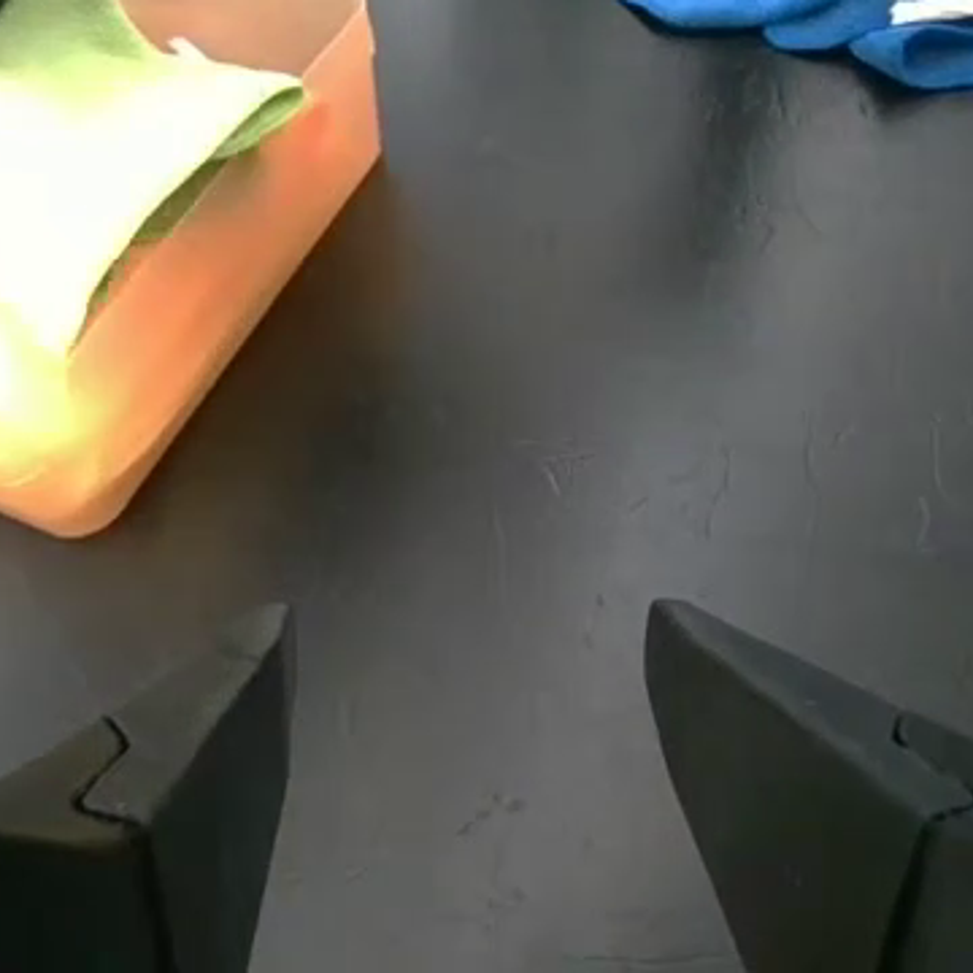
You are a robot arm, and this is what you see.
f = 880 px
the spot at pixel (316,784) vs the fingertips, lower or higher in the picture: Lower.
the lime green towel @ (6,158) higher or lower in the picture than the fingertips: Higher.
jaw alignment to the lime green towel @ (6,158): Left: 159mm, up: 64mm.
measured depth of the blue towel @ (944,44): 351mm.
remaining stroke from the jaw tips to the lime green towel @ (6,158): 257mm.
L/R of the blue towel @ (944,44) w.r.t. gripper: Right.
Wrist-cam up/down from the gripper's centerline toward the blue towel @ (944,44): Up.
